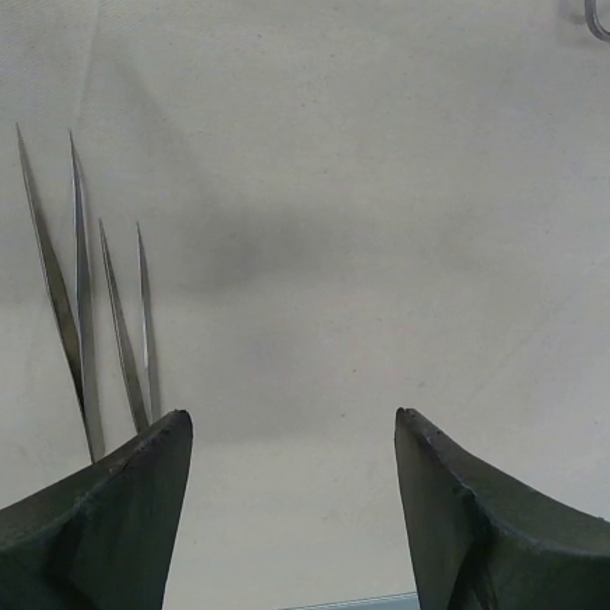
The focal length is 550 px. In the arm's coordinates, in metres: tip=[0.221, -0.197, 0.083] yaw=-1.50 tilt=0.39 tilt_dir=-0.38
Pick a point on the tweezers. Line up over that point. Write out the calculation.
Tweezers: at (77, 337)
Where the gripper would land: (268, 306)
Gap right in the picture ≈ -0.070 m
Gap up in the picture ≈ -0.007 m
Picture right, in the arm's axes = (cos(yaw), sin(yaw)) = (cos(-1.50), sin(-1.50)) = (0.071, -0.997)
Picture up, in the arm's axes = (-sin(yaw), cos(yaw)) = (0.997, 0.071)
Move = gap right × picture right + gap up × picture up = -0.070 × (0.071, -0.997) + (-0.007) × (0.997, 0.071) = (-0.012, 0.069) m
Target = tip + move = (0.221, -0.197) + (-0.012, 0.069) = (0.209, -0.128) m
Distance to move = √((-0.012)² + 0.069²) = 0.070 m
Lined up before the move (within 0.02 m)? 0.070 ≥ 0.02, so no
